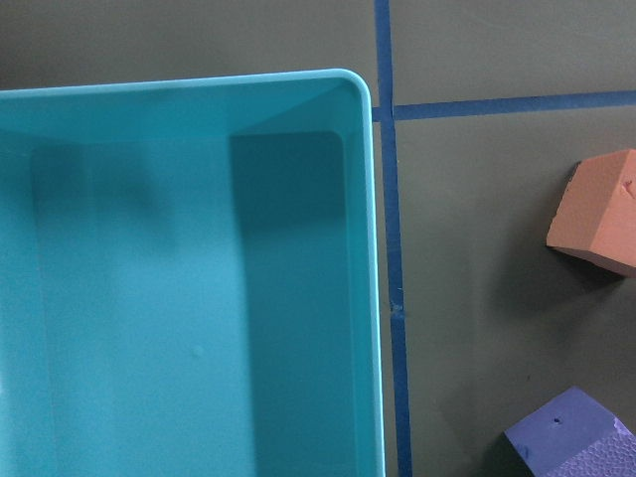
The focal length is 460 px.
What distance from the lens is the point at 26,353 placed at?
320mm

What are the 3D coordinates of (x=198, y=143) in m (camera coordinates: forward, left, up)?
(0.324, 0.084, 0.068)

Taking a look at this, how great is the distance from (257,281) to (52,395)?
0.577ft

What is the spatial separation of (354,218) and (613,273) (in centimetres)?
18.6

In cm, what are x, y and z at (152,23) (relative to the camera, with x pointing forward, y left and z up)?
(32.1, 11.5, 15.2)

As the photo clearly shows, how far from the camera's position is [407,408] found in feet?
1.095

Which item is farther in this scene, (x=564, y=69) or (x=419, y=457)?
(x=419, y=457)

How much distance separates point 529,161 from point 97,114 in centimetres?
27.6

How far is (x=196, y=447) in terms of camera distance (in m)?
0.339

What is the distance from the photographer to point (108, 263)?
33.2cm

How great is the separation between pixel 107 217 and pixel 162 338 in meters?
0.095

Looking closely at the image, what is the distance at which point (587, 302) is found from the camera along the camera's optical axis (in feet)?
1.059

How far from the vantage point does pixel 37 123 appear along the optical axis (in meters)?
0.273

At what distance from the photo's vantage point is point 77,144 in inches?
12.85

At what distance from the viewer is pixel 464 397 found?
1.086ft

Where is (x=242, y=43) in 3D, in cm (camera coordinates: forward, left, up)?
(32.0, 5.2, 13.7)

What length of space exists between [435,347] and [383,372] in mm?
42

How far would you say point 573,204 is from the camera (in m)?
0.299

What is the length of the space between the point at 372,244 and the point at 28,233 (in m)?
0.252
